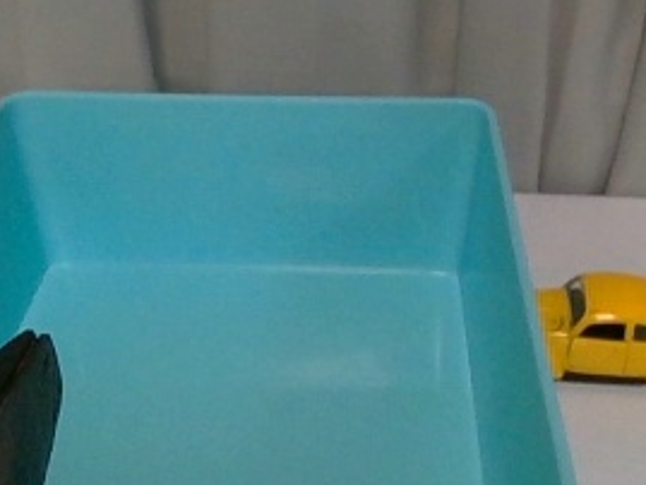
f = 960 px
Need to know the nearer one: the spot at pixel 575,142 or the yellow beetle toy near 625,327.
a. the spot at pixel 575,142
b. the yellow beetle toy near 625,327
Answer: b
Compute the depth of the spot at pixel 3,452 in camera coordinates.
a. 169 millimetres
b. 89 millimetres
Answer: b
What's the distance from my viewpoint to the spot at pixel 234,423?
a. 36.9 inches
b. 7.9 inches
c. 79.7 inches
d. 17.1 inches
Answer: d
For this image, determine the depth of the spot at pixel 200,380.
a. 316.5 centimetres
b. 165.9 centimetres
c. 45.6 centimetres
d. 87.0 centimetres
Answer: c
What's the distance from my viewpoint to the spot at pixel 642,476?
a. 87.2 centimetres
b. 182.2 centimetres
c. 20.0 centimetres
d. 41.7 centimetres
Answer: d
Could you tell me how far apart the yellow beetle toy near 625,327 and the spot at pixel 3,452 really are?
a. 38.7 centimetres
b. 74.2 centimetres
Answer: a
